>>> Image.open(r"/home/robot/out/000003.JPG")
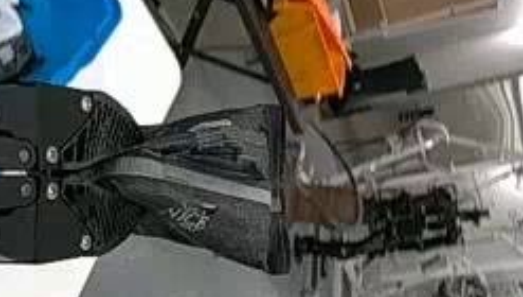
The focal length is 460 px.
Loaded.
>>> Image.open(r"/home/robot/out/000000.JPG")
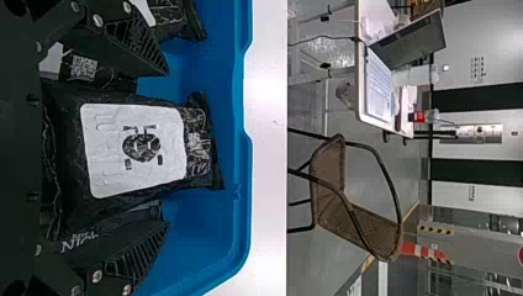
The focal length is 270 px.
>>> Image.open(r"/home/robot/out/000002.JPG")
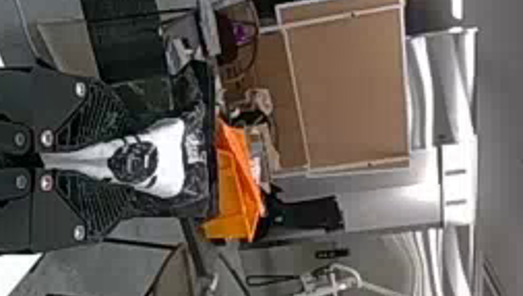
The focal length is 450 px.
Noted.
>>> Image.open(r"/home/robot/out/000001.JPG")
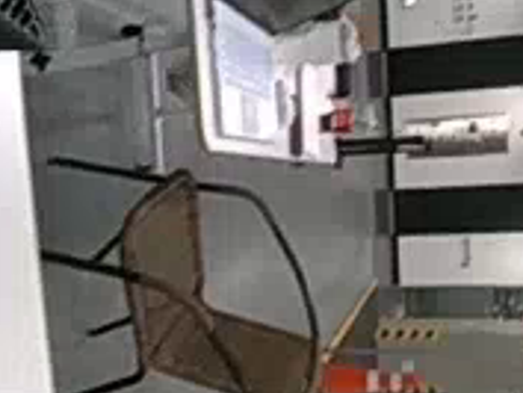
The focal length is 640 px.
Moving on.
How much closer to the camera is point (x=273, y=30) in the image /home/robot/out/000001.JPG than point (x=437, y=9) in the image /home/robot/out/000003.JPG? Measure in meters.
2.03 metres

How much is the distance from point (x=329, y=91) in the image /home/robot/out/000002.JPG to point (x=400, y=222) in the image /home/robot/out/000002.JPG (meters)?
2.22 metres

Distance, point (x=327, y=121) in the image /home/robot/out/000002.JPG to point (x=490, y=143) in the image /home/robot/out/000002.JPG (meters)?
1.74 metres

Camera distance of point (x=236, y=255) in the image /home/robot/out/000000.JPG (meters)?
0.23 metres

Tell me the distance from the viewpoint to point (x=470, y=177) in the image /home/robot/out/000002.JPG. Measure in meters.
4.44 metres

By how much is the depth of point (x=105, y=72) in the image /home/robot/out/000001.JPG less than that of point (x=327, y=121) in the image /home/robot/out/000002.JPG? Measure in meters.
1.41 metres

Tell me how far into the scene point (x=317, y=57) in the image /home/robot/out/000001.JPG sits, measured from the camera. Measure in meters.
1.54 metres

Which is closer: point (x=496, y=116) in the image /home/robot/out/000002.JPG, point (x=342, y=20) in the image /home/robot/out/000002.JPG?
point (x=342, y=20) in the image /home/robot/out/000002.JPG

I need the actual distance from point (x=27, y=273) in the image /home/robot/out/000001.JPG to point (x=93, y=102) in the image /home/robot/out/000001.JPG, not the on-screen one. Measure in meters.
1.62 metres

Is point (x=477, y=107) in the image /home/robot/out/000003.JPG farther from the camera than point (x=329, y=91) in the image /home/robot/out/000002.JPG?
yes

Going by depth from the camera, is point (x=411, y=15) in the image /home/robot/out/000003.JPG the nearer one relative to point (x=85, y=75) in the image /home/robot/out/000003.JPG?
no

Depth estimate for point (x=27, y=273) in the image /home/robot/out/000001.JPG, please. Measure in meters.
0.54 metres

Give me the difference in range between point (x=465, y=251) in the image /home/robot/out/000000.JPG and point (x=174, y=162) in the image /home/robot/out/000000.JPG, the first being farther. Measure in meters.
4.30 metres

